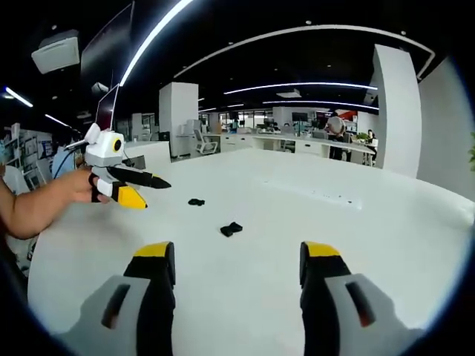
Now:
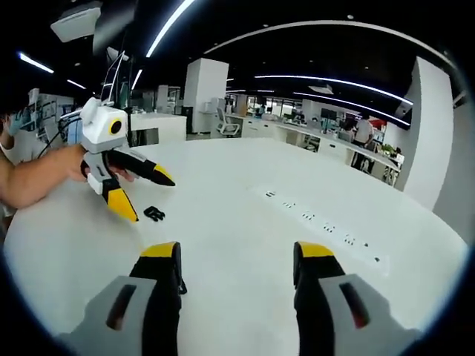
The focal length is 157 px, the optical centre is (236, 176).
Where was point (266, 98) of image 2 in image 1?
[237, 112]
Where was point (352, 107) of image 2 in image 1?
[322, 105]
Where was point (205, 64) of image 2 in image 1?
[175, 87]
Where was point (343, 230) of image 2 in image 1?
[321, 192]
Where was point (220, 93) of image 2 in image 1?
[193, 114]
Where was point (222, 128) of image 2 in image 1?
[201, 148]
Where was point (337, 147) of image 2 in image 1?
[312, 146]
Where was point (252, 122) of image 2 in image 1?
[229, 137]
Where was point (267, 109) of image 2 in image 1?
[240, 123]
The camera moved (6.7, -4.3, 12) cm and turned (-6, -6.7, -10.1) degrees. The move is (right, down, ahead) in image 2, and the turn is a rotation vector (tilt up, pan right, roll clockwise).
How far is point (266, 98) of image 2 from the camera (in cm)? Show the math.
Same point in image 1: (237, 112)
Lens distortion: too large to triangulate
Estimated depth ≈ 443.0 cm
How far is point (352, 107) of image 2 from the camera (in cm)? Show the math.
Same point in image 1: (322, 105)
Lens distortion: too large to triangulate
Estimated depth ≈ 344.0 cm
